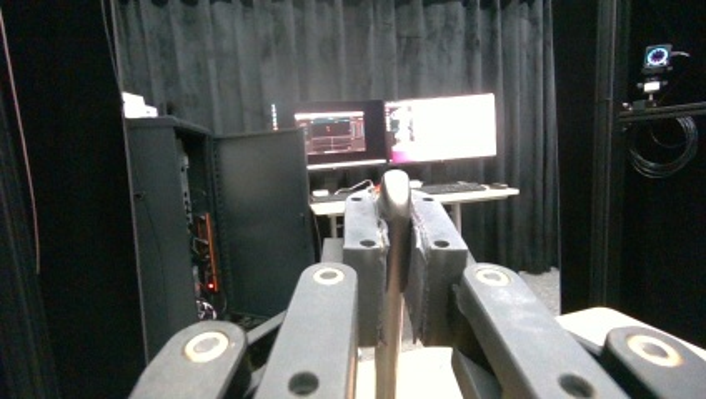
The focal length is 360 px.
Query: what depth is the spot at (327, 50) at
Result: approx. 204.3 centimeters
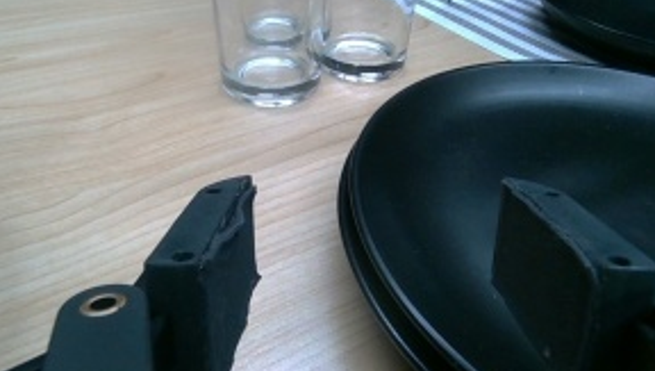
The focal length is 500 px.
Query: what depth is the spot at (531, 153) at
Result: approx. 21.7 centimeters
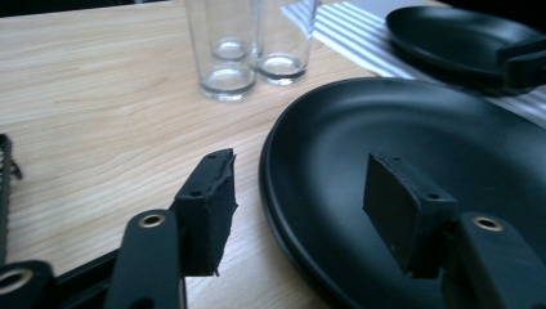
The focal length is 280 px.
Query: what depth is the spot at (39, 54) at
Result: approx. 30.6 centimeters
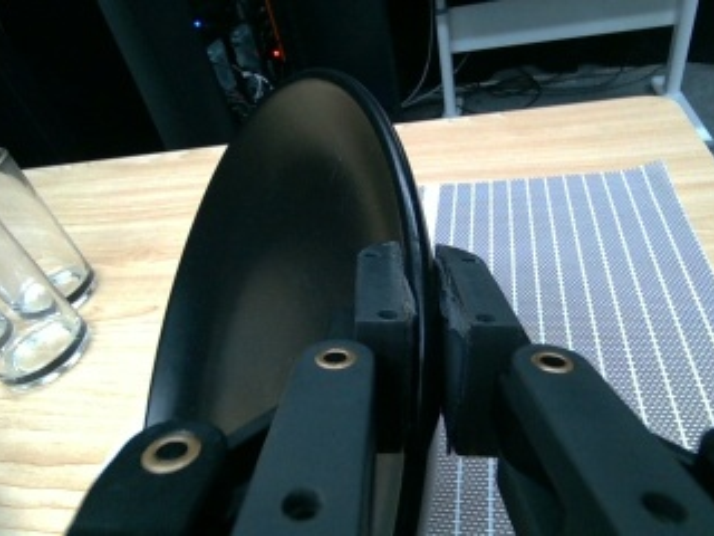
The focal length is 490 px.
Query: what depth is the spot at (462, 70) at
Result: approx. 199.5 centimeters
